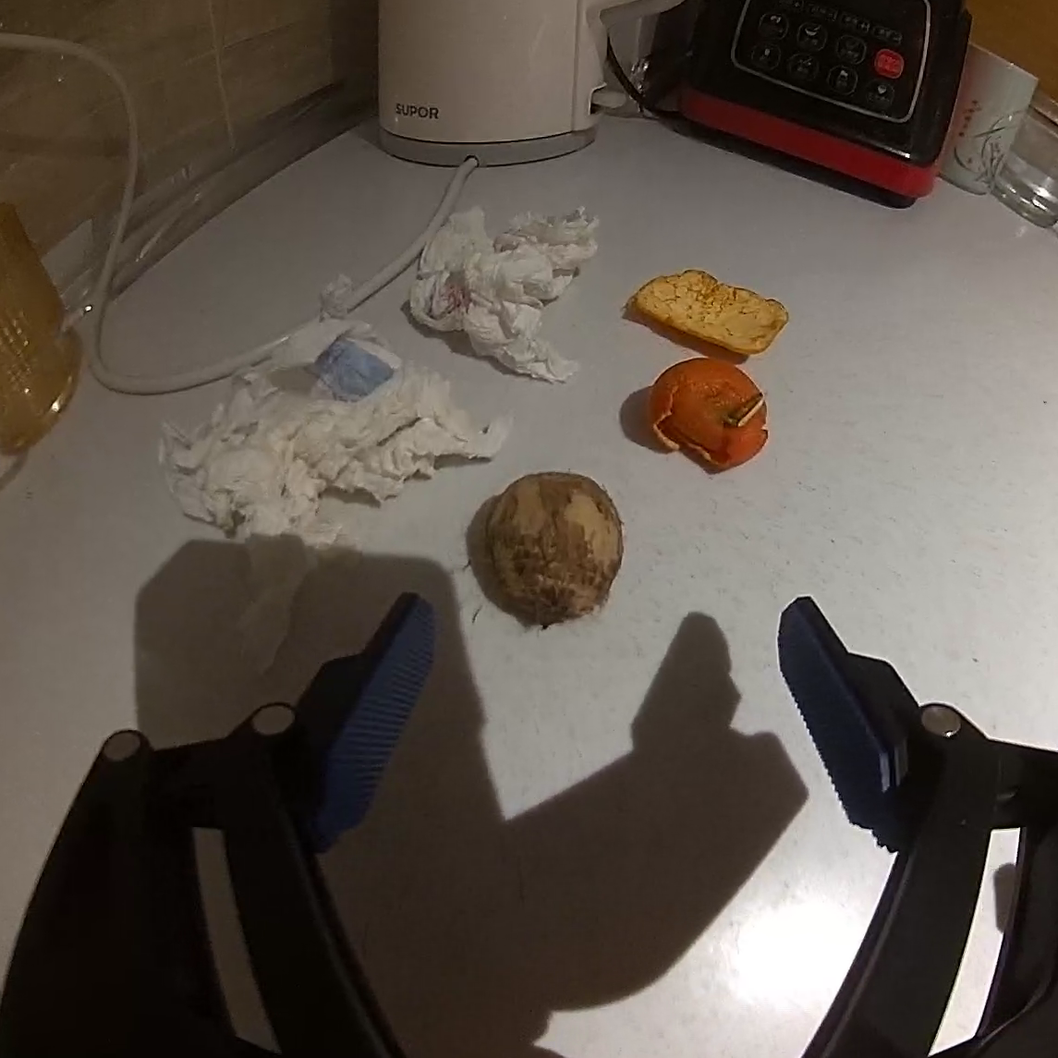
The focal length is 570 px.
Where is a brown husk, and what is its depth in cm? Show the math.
Pixel: (555, 555)
Endpoints: (536, 474), (577, 616)
Span in pixels = √((577 − 536)² + (616 − 474)²) = 148 px
True span ≈ 3.4 cm
Depth = focal length × true span ÷ span in pixels = 570 × 3.4 ÷ 148 = 13.1 cm
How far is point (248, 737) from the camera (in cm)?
6.5
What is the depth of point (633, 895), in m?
0.100
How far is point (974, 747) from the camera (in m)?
0.062
